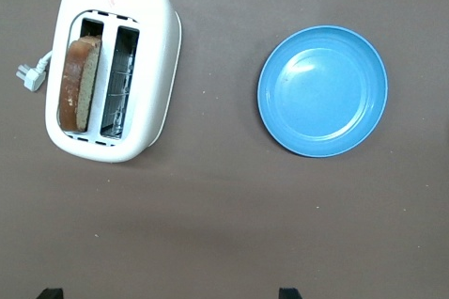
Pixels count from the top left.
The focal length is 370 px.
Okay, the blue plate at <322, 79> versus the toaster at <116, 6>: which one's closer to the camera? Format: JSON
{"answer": "toaster"}

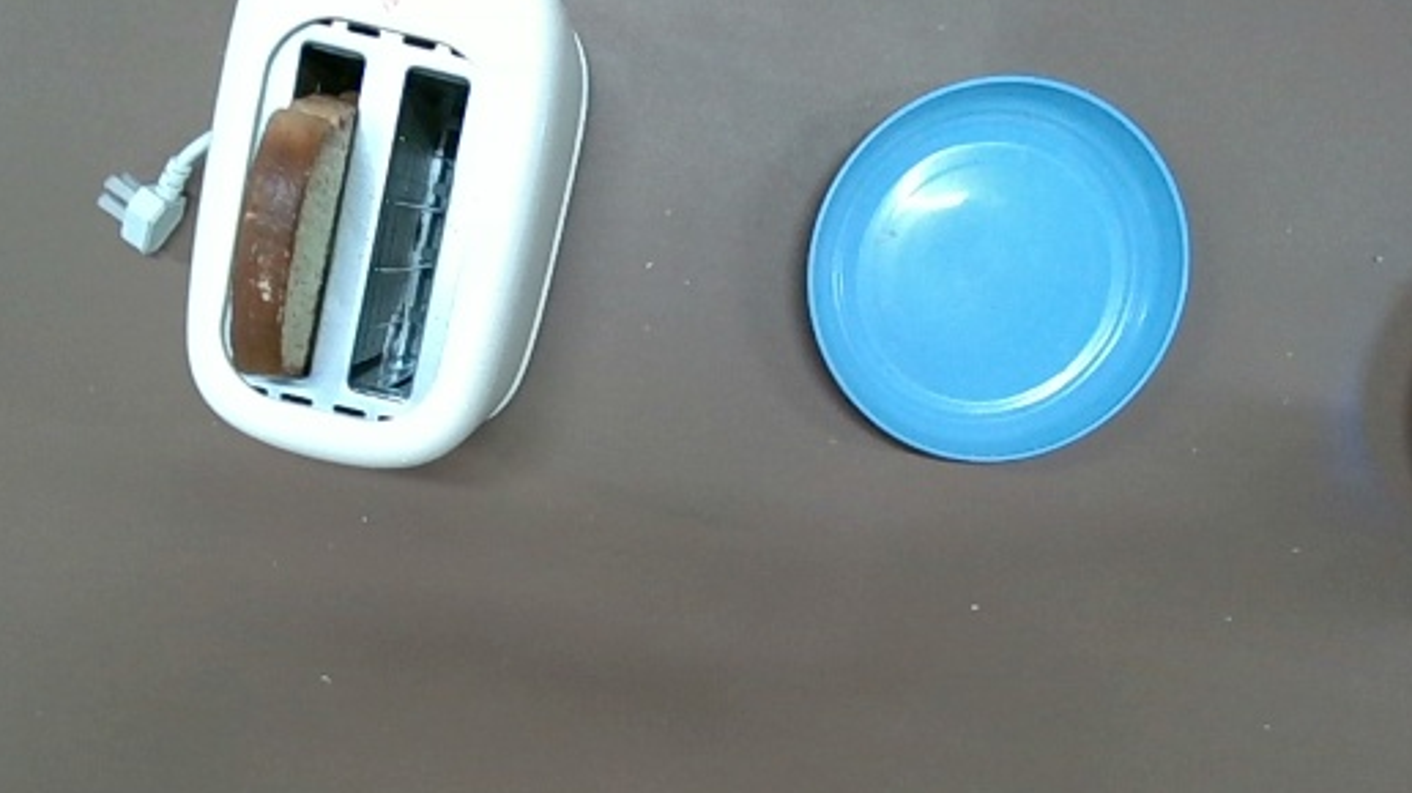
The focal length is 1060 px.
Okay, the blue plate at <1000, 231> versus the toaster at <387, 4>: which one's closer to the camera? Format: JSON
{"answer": "toaster"}

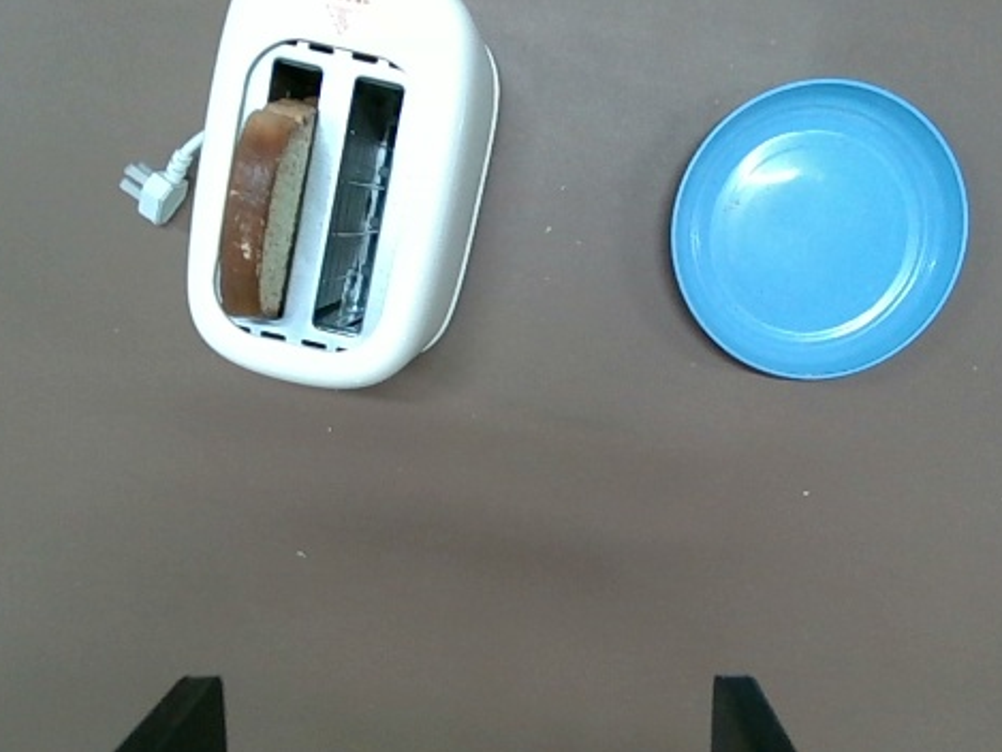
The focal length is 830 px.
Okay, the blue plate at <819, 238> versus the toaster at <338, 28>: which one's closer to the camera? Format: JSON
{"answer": "toaster"}

